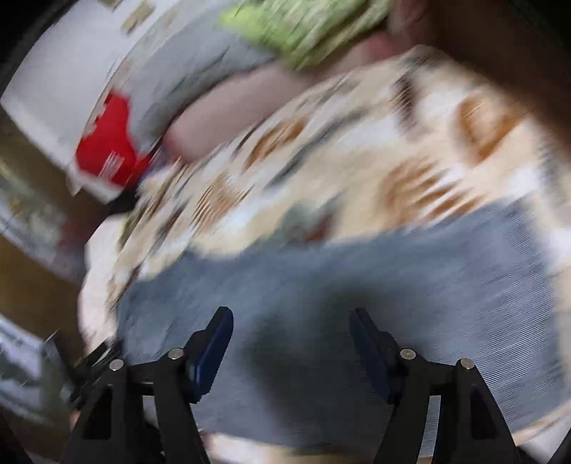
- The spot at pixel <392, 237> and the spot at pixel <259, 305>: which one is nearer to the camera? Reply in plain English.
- The spot at pixel <392, 237> is closest.
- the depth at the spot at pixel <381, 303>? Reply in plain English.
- Approximately 150mm.
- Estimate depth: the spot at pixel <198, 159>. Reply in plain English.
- Approximately 628mm.
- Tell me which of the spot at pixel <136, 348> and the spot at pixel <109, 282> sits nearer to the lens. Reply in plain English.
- That would be the spot at pixel <136, 348>.
